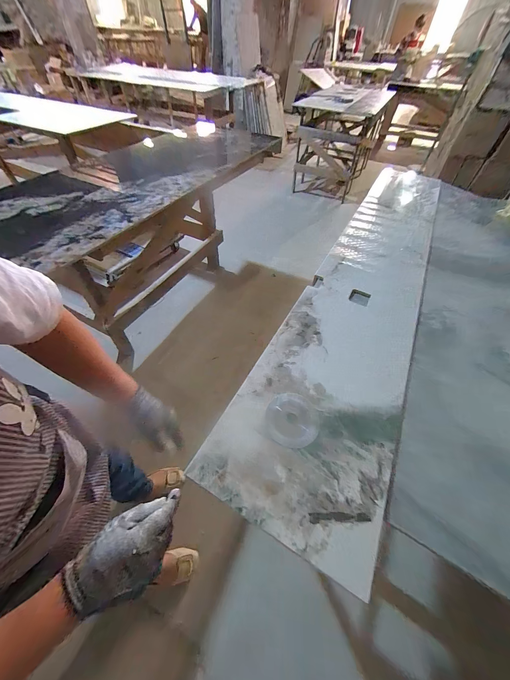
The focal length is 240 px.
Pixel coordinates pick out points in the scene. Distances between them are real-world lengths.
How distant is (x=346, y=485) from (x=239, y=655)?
922 mm

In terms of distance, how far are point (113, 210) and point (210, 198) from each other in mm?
931

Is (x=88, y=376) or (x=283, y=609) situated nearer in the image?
(x=88, y=376)

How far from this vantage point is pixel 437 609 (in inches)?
31.11

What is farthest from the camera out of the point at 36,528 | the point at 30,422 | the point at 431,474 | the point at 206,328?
the point at 206,328

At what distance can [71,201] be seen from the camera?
2.533 ft

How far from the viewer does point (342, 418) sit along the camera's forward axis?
1.420 feet

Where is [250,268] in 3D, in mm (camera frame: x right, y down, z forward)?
(-42, -603, 2000)

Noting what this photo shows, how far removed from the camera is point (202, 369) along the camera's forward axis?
140.3 centimetres

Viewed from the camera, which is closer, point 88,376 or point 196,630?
point 88,376

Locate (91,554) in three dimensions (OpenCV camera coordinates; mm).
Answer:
(-206, 270, 298)

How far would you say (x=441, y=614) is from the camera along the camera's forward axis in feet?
2.558

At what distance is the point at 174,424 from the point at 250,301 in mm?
1665

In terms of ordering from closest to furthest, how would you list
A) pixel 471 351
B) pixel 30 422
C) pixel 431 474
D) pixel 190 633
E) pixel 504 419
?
pixel 30 422 → pixel 431 474 → pixel 504 419 → pixel 471 351 → pixel 190 633

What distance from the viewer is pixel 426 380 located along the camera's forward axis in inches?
19.55

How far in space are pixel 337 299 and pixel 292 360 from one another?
241mm

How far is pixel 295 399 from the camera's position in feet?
1.487

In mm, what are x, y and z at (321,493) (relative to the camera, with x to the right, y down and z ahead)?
(101, 233, 360)

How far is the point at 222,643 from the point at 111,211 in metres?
1.469

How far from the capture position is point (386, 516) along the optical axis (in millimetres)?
350

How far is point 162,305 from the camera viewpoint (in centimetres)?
162.9

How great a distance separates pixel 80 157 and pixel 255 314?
1.871 metres
